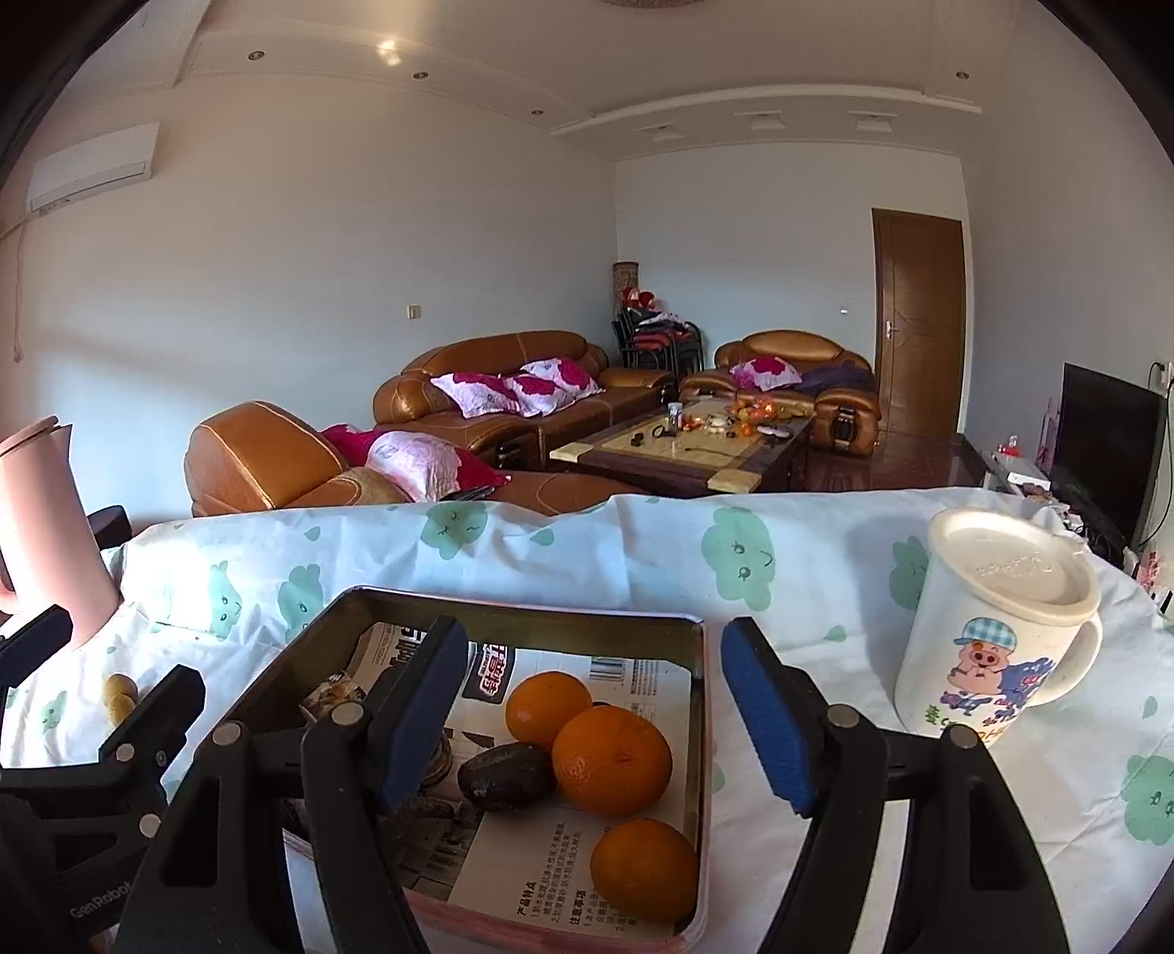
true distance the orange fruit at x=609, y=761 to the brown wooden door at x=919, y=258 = 4.516 m
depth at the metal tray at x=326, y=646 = 0.210 m
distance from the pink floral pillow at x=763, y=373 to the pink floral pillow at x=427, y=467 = 2.751 m
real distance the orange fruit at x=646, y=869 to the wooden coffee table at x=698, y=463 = 1.471 m
